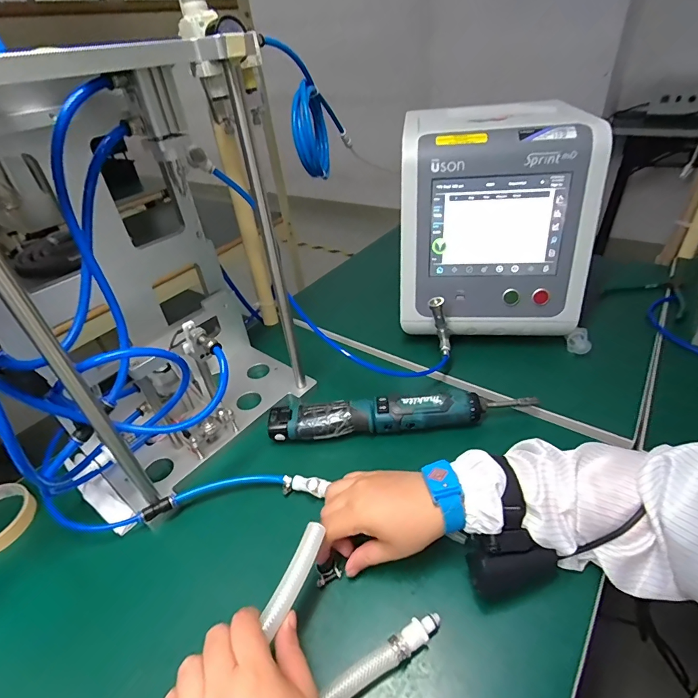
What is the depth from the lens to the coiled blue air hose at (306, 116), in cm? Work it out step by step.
Opposite edges: (277, 39), (325, 180)
Actual span across the line of sight ≈ 23.6 cm
Span in pixels = √((325 - 277)² + (180 - 39)²) = 149 px
Focal length ≈ 400 px
Distance = focal length · actual span / span in pixels = 400 · 23.6 / 149 = 63.4 cm
